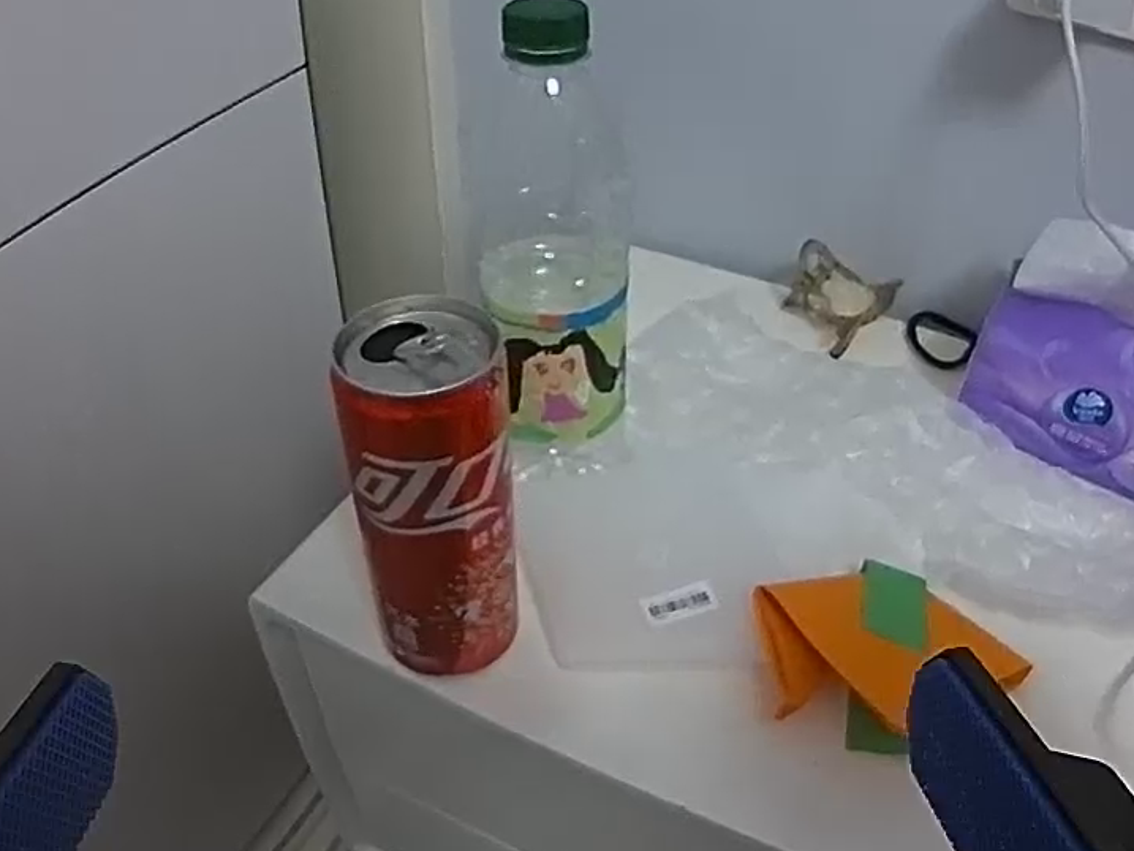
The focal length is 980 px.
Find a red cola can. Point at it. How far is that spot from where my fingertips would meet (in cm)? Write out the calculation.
Where the fingertips would meet: at (505, 647), depth: about 13.1 cm
Red cola can: at (427, 491), depth: about 30.9 cm
Ahead = object depth - fingertip depth = 30.9 - 13.1 = 17.8 cm
Right of the fingertips: about -2.5 cm
Down from the fingertips: about -0.4 cm
Straight-line distance = sqrt(ahead^2 + right^2 + down^2) = sqrt(17.8^2 + (-2.5)^2 + (-0.4)^2) = 18.0 cm
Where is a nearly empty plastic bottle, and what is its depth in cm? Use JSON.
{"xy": [554, 253], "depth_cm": 37.8}
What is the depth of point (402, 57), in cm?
59.0
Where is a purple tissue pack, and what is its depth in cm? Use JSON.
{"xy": [1096, 404], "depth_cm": 41.3}
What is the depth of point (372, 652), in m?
0.390
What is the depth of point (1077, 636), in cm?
36.3
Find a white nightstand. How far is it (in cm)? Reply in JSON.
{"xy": [677, 823], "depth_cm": 33.6}
